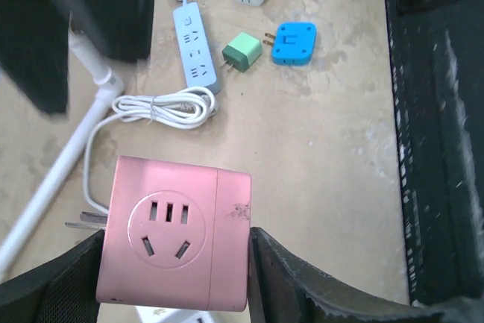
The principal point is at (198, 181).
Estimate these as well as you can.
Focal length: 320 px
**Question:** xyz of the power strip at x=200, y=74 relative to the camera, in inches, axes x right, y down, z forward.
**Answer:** (0.2, -6.1, 18.3)

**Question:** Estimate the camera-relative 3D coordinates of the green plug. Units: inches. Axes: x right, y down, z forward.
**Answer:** (2.5, -7.3, 18.0)

